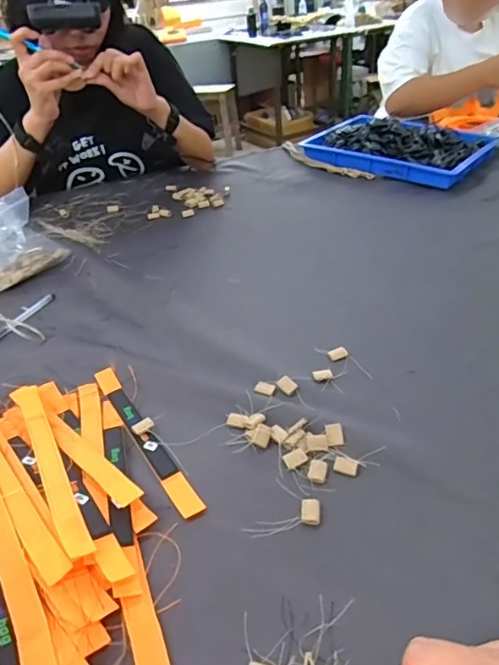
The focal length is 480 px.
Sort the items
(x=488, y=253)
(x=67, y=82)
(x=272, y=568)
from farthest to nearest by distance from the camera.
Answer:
1. (x=67, y=82)
2. (x=488, y=253)
3. (x=272, y=568)

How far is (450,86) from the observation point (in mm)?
1306

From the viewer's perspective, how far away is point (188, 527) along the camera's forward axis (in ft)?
1.272

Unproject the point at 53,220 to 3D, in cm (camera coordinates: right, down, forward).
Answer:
(-35.5, -20.3, 86.5)

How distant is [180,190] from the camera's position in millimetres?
924

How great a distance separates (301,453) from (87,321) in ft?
1.135

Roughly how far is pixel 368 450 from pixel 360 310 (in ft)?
0.751

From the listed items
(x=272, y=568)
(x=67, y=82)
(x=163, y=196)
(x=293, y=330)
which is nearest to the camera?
(x=272, y=568)

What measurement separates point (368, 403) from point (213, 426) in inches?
6.21

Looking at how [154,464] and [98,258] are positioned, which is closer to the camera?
[154,464]

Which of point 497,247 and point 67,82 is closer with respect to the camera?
point 497,247

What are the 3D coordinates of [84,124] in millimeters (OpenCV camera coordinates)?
(-320, -402, 922)

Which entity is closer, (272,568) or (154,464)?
(272,568)

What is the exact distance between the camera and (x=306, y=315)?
0.617m

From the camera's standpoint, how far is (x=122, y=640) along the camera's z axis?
321 mm

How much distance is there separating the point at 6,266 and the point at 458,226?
0.691 metres

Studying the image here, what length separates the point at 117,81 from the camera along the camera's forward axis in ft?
2.503

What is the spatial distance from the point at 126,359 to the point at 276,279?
0.806 ft

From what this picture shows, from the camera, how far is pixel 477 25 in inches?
50.51

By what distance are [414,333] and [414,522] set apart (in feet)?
0.806

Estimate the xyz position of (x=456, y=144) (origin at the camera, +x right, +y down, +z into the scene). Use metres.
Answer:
(0.425, -0.386, 0.978)

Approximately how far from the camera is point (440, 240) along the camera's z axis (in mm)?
678

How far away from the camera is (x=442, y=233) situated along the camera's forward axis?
0.697 meters
